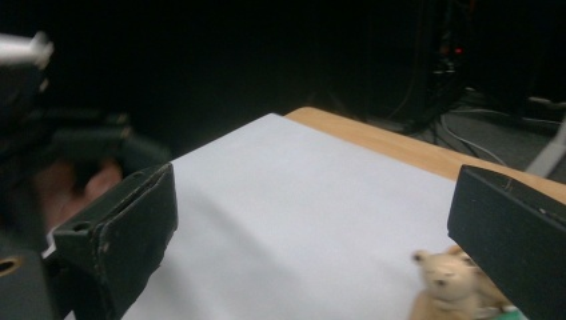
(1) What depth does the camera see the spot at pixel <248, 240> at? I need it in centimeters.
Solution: 33.4 cm
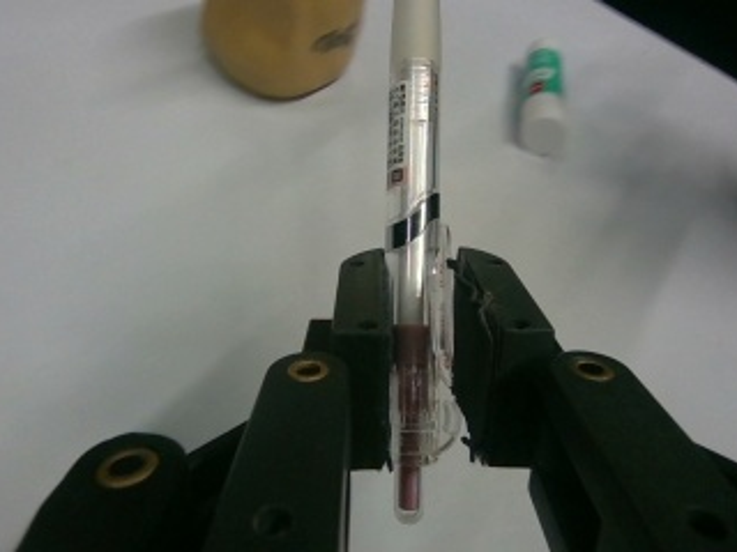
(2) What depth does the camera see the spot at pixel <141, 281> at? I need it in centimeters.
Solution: 18.3 cm
